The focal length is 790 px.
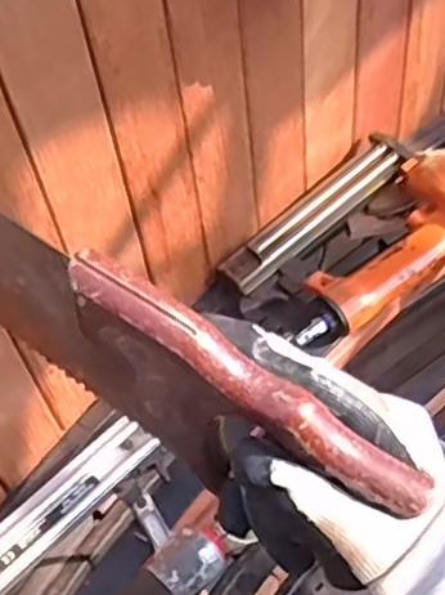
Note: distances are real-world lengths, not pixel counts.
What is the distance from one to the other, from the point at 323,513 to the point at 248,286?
0.437 metres

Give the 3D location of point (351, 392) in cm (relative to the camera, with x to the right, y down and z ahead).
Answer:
(5.1, 3.8, 31.0)

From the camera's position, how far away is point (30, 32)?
1.551 feet

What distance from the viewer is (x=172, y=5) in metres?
0.558

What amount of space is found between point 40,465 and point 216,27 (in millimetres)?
362

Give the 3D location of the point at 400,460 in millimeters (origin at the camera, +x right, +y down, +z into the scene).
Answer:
(70, 64, 302)

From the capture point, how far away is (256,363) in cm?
30.0

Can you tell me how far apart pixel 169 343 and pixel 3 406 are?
0.338m

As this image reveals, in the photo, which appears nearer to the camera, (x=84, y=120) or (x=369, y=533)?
(x=369, y=533)

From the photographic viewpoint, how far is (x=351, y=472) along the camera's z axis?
0.962 ft

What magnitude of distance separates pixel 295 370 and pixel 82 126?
0.291m

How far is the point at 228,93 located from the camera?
64.1 cm

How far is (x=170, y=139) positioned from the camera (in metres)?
0.612

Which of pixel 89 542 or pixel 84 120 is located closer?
pixel 84 120

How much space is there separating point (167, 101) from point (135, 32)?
6.1cm

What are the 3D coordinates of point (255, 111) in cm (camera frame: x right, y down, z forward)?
(2.7, -14.7, 67.4)

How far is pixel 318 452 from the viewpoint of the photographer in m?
0.292

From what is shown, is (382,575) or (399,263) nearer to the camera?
(382,575)

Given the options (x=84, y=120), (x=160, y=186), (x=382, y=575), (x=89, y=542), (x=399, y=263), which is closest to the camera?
(x=382, y=575)

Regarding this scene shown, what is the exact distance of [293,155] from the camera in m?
0.744

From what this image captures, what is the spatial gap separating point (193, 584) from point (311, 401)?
30.6 cm

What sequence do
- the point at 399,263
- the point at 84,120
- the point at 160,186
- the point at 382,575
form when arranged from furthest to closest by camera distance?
the point at 399,263
the point at 160,186
the point at 84,120
the point at 382,575

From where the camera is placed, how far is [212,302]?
72.2 centimetres
